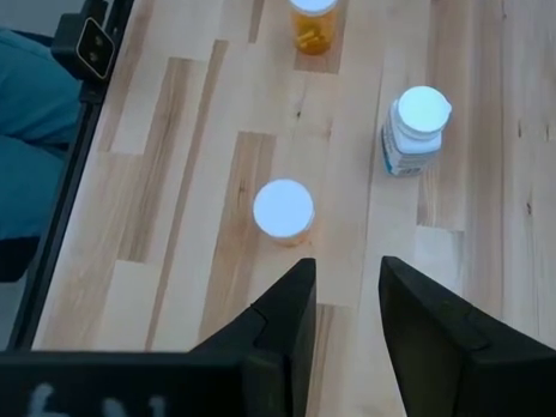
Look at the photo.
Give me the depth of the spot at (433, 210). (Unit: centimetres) About 34.8 cm.
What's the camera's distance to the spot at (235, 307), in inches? Depth: 13.5 in.
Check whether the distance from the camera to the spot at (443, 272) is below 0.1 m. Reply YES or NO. NO
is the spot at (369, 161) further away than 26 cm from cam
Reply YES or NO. YES
